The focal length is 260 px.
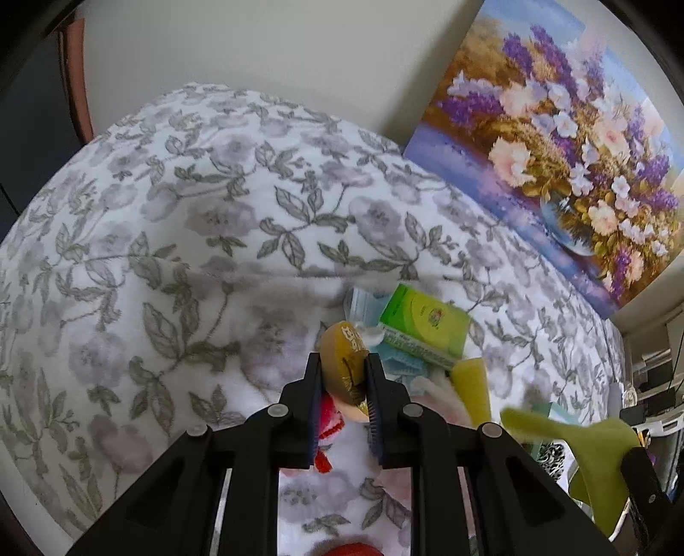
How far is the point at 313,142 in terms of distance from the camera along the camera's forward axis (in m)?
0.33

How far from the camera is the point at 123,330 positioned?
0.552 ft

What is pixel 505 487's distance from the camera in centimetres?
4.2

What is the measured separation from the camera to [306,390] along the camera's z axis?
0.09m

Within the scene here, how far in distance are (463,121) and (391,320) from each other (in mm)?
324

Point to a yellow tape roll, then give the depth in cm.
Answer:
[342, 355], 11.2 cm

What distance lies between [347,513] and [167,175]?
0.40 metres

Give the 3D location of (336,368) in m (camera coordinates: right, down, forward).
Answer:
(-0.002, 0.031, 0.108)

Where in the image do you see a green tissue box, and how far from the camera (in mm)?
(423, 325), 175 mm

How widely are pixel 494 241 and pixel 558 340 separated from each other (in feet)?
0.62

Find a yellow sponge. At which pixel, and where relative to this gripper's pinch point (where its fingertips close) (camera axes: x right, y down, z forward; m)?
(470,385), offset (0.094, 0.032, 0.035)

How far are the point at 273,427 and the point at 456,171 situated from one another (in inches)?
16.42

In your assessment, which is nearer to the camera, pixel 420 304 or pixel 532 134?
pixel 420 304

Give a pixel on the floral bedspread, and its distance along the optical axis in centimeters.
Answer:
(171, 214), 22.7 centimeters

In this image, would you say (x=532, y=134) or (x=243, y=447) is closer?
(x=243, y=447)

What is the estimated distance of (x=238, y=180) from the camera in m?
0.27

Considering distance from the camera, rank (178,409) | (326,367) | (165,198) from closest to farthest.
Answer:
(326,367) < (178,409) < (165,198)

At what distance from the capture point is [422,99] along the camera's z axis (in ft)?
1.10

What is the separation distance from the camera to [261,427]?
0.228ft

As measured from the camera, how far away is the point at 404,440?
0.07m

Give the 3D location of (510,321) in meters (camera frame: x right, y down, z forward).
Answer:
(0.215, 0.035, 0.281)
